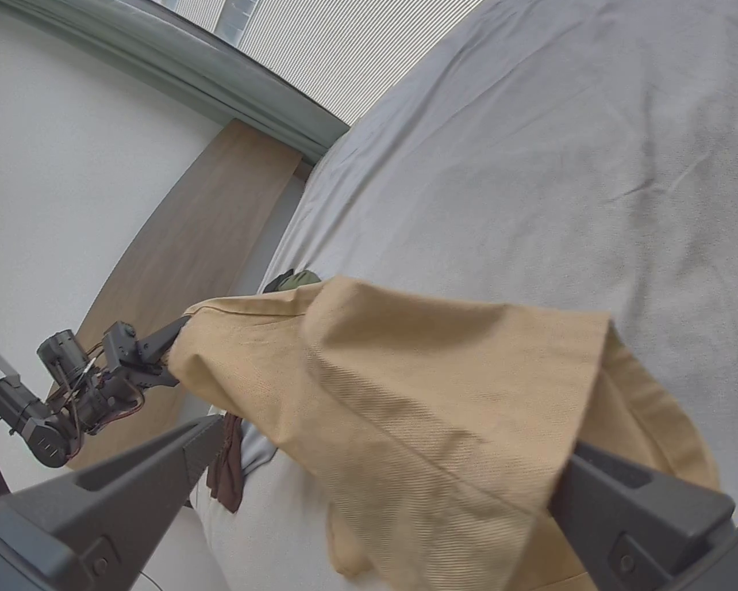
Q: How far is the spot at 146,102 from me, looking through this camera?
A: It's 1.013 metres away.
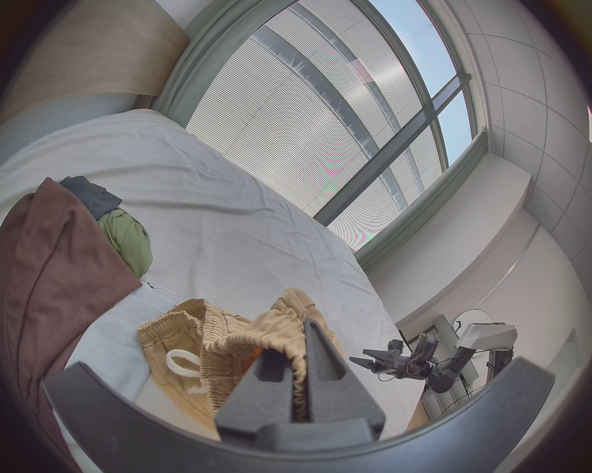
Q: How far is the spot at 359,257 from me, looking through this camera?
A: It's 1.808 metres away.
